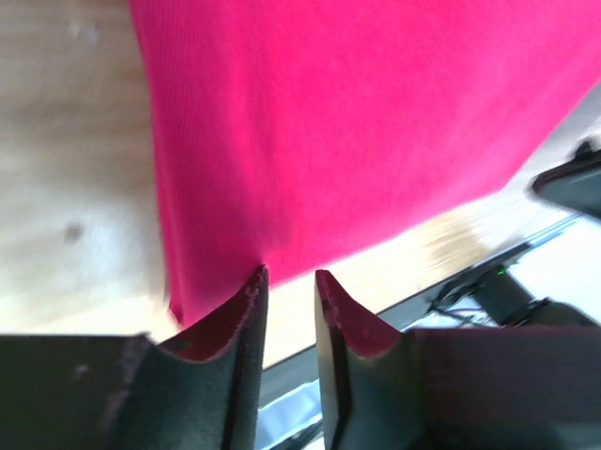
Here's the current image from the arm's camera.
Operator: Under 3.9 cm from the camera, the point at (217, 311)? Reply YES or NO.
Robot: NO.
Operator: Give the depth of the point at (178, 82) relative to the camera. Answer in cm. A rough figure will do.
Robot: 8
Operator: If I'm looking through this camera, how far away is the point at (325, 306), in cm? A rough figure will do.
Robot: 10
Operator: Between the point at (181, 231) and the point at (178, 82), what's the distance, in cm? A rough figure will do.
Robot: 5
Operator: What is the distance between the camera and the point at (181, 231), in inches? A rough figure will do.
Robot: 4
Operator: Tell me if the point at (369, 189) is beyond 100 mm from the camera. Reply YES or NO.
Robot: YES.
